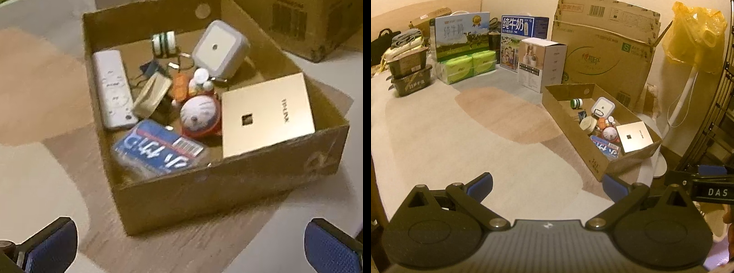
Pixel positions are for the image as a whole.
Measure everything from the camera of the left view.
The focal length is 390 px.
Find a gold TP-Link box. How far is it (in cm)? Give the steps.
Location: (266, 116)
Opposite edges: (221, 126), (309, 102)
Apparent span = √((309 - 221)² + (126 - 102)²) = 91 px
Actual span ≈ 8.8 cm
Distance = focal length × actual span / apparent span = 390 × 8.8 / 91 = 37.7 cm
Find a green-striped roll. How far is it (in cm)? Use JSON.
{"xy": [165, 41], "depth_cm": 52.4}
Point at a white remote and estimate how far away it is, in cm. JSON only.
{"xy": [113, 88], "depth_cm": 46.3}
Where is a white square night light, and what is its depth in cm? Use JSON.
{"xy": [221, 48], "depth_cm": 47.0}
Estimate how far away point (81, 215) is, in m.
0.350
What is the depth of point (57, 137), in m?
0.431
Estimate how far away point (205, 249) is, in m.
0.316
